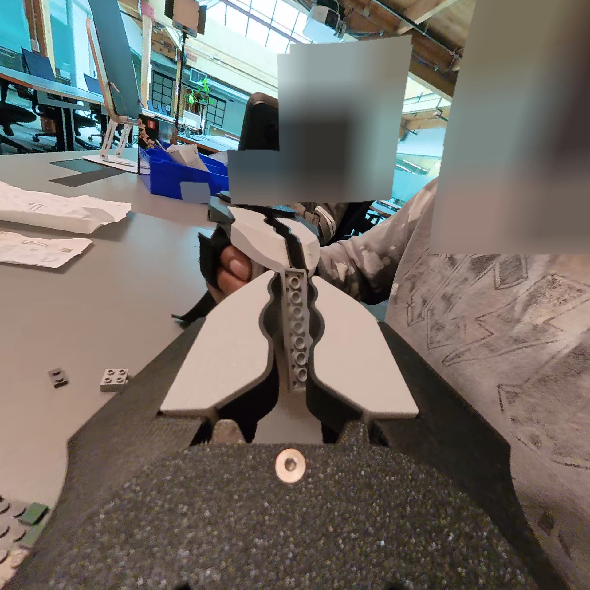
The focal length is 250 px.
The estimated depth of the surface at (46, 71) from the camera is 125.8 inches.
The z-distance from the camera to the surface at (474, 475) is 2.0 inches.
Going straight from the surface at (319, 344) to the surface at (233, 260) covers 4.2 inches.
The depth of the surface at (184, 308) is 12.7 inches.
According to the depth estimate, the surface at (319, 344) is 3.2 inches from the camera.
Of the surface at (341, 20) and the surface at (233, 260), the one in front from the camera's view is the surface at (233, 260).
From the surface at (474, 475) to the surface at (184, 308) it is 12.8 inches.
